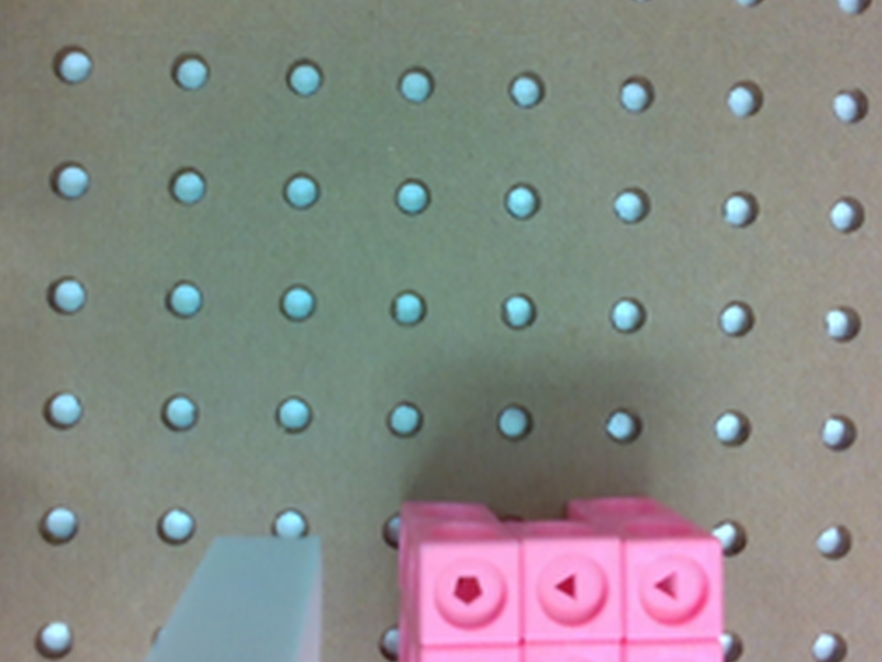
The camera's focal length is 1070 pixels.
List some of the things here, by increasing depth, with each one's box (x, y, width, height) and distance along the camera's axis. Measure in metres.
- pink cube block: [518, 522, 105, 119]; 0.208 m
- pink cube block: [623, 518, 101, 123]; 0.209 m
- pink cube block: [402, 518, 120, 126]; 0.211 m
- pink cube block: [399, 501, 98, 91]; 0.233 m
- pink cube block: [567, 497, 109, 28]; 0.237 m

